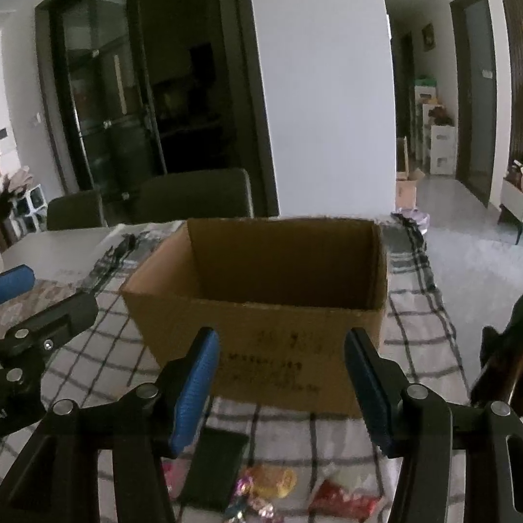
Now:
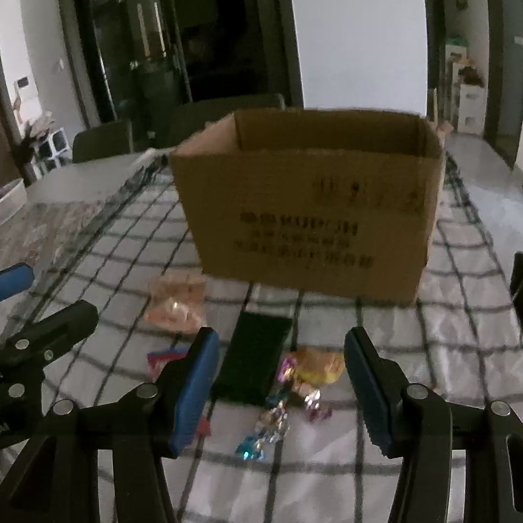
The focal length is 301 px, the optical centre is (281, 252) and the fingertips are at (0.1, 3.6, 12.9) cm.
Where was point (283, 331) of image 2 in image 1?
[240, 447]
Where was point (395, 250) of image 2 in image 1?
[340, 381]
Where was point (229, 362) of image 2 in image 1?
[193, 475]
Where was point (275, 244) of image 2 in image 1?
[227, 372]
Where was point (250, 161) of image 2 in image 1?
[193, 308]
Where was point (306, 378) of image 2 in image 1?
[260, 492]
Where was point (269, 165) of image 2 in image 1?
[209, 314]
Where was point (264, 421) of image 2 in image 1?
out of view
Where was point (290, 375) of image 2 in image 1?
[246, 490]
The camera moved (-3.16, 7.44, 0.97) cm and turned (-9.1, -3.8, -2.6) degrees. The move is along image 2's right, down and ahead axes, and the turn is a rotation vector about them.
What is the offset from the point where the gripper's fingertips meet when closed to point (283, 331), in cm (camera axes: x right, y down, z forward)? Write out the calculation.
In image 1: (240, 447)
Lens distortion: too large to triangulate
Estimated depth ≈ 26.2 cm
Right of the camera = (x - centre x) * depth / focal length = (283 - 281) * 26.2 / 301 = 0.2 cm
Down from the camera = (y - centre y) * depth / focal length = (331 - 252) * 26.2 / 301 = 6.9 cm
Offset = (right, down, depth) - fingertips = (0.2, 6.9, 26.2) - (0.1, 3.6, 12.9) = (0.1, 3.3, 13.3) cm
Would closing now pinch that exact spot? no
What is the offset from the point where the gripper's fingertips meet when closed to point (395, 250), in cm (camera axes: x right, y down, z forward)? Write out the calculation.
In image 1: (340, 381)
Lens distortion: too large to triangulate
Estimated depth ≈ 23.2 cm
Right of the camera ≈ 9.3 cm
Down from the camera ≈ -0.2 cm
Offset = (right, down, depth) - fingertips = (9.3, -0.2, 23.2) - (0.1, 3.6, 12.9) = (9.2, -3.8, 10.3) cm
Would closing now pinch that exact spot? no
